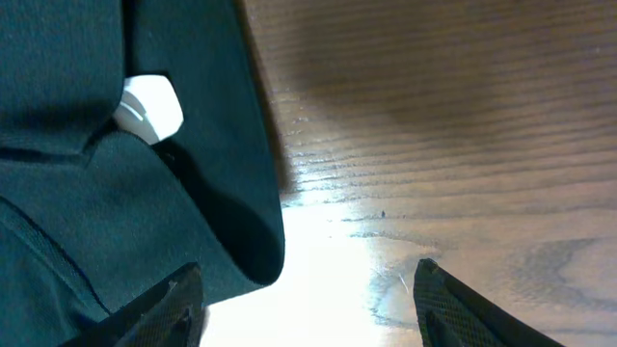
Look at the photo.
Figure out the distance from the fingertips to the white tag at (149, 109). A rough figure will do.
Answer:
roughly 116 mm
